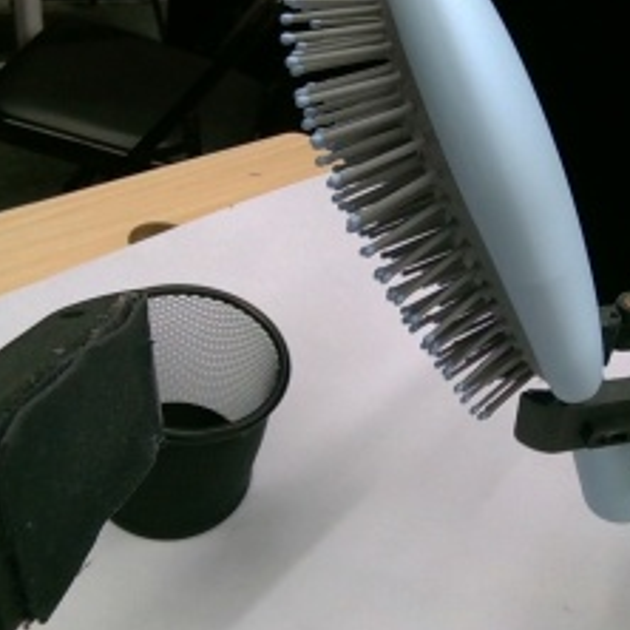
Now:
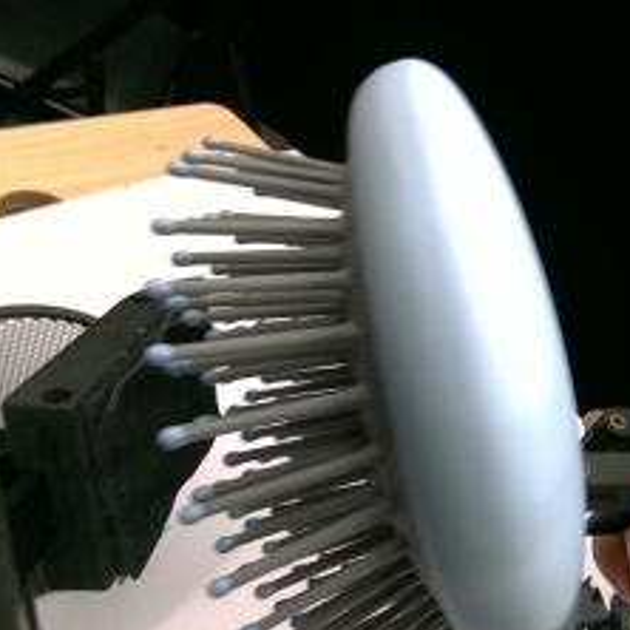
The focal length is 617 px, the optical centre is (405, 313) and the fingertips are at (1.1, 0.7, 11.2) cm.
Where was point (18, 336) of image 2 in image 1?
[162, 311]
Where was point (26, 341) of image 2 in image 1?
[171, 315]
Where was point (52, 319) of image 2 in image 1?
[188, 295]
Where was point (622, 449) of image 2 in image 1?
out of view
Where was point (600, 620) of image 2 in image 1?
out of view
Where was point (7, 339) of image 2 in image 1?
[156, 313]
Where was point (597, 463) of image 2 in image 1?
out of view
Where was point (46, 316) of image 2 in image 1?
[183, 293]
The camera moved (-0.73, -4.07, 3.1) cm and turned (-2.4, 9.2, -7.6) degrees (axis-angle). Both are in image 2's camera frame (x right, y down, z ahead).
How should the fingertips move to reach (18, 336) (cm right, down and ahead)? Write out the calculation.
Same point in image 1: (162, 311)
Lens distortion: small
Corrected for the turn = (162, 311) rotated by (2.4, -9.2, 7.6) degrees = (43, 242)
Parallax in y = 242 - 336 = -94 px
Pixels from centre = 242 - 313 = -71 px
Depth = (focal length * move down - pixels from centre * move ahead) / parallax = (617 * (-4.07) - (-71) * 3.1) / (-94) = (-2511.19 - (-220.1)) / (-94) = -2291.09 / (-94) = 24.4 cm
Right of the camera: about -15.5 cm
Down from the camera: about 0.9 cm
Offset = (right, down, depth) - fingertips = (-15.5, 0.9, 24.4) - (1.1, 0.7, 11.2) = (-16.6, 0.2, 13.2) cm
If I closed now, would that point be between the fingertips? no
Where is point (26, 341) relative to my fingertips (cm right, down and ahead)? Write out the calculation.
Same point in image 1: (171, 315)
Lens distortion: small
Corrected for the turn = (171, 315) rotated by (2.4, -9.2, 7.6) degrees = (53, 248)
Parallax in y = 248 - 341 = -93 px
Pixels from centre = 248 - 313 = -65 px
Depth = (focal length * move down - pixels from centre * move ahead) / parallax = (617 * (-4.07) - (-65) * 3.1) / (-93) = (-2511.19 - (-201.5)) / (-93) = -2309.69 / (-93) = 24.8 cm
Right of the camera: about -15.4 cm
Down from the camera: about 1.2 cm
Offset = (right, down, depth) - fingertips = (-15.4, 1.2, 24.8) - (1.1, 0.7, 11.2) = (-16.5, 0.5, 13.6) cm
If I closed now, would that point be between the fingertips? no
